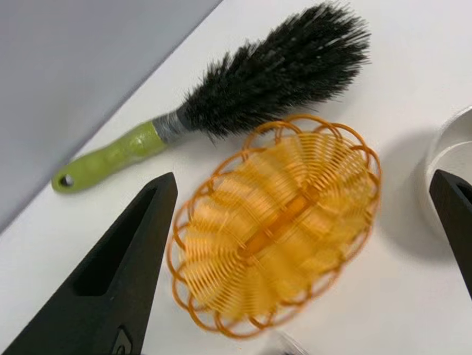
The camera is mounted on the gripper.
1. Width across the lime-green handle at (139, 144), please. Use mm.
24mm or so.
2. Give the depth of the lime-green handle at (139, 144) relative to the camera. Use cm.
Approximately 31.9cm.
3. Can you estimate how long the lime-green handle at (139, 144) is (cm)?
About 11.4cm.
